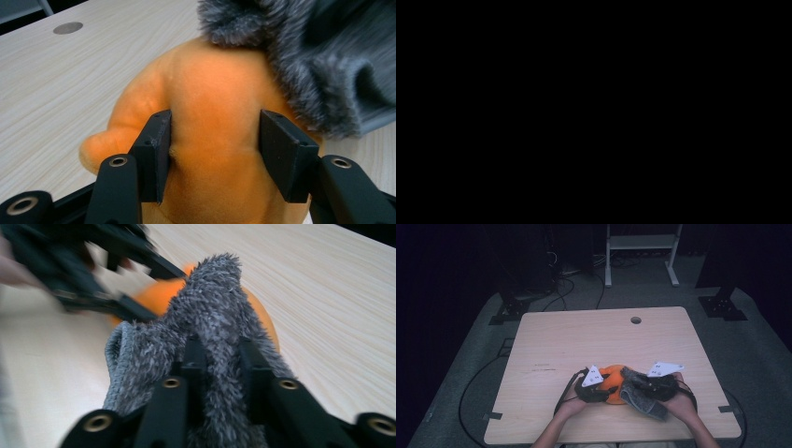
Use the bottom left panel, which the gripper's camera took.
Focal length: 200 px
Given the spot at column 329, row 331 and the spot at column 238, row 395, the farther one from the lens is the spot at column 329, row 331.
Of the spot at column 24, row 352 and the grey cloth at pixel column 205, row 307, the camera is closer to the grey cloth at pixel column 205, row 307.
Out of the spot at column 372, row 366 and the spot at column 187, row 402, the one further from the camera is the spot at column 372, row 366.
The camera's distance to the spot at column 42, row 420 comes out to eighteen centimetres.
